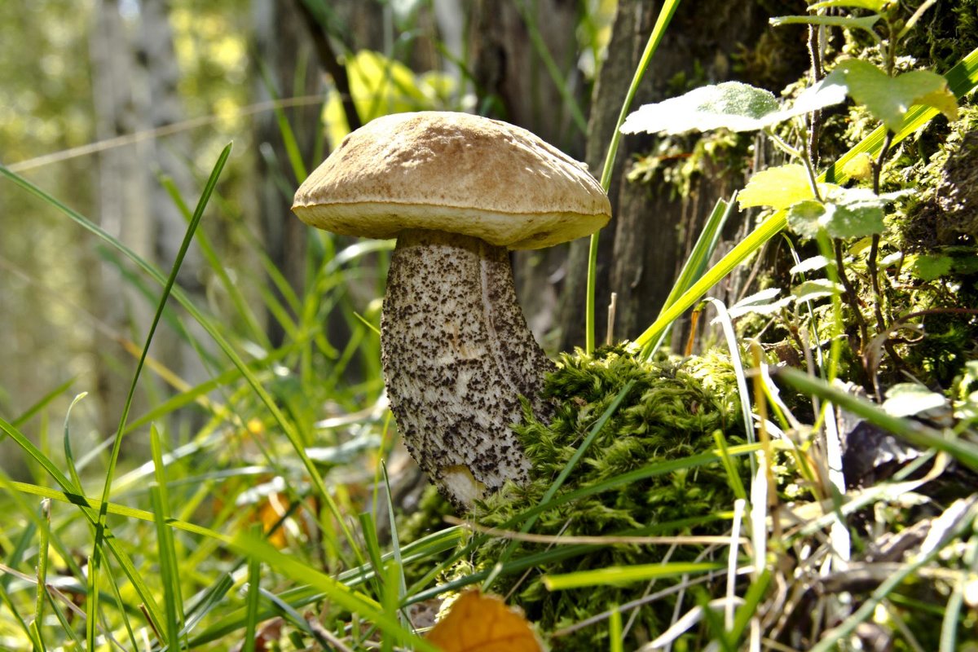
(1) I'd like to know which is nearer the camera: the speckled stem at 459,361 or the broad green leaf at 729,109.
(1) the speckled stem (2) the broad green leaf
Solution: 2
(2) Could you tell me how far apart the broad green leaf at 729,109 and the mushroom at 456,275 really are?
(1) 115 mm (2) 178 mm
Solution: 1
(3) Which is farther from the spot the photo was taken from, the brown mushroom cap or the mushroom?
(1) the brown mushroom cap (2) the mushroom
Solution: 2
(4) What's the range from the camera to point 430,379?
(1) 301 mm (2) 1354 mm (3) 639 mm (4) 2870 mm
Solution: 1
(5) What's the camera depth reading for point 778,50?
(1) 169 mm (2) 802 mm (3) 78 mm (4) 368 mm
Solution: 4
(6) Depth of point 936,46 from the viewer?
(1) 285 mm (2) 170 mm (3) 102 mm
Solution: 1
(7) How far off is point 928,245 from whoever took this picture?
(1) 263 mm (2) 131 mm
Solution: 1
